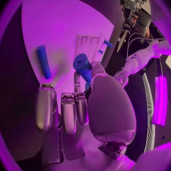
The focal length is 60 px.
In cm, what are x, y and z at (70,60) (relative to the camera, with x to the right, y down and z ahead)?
(-4.1, -5.7, 14.6)

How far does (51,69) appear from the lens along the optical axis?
4.35 inches

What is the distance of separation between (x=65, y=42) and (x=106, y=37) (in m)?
0.24

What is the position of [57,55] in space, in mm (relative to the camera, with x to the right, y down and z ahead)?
(-61, -53, 104)

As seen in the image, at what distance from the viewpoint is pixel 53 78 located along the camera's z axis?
0.414 ft

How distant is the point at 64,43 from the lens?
0.336ft

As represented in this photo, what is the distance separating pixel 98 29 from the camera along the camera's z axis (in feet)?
0.51

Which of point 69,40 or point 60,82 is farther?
point 60,82

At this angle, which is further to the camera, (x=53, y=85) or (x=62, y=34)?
(x=53, y=85)

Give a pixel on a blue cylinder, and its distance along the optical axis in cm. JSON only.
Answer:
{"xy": [43, 61], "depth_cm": 7.1}

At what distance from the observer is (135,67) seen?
0.28m

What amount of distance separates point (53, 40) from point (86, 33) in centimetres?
9.6

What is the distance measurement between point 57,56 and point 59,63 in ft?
0.05

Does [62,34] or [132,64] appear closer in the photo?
[62,34]

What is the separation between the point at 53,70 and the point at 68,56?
4.8 centimetres

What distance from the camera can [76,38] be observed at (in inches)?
4.66

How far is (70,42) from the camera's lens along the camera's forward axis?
0.364ft

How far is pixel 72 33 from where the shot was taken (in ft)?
0.33
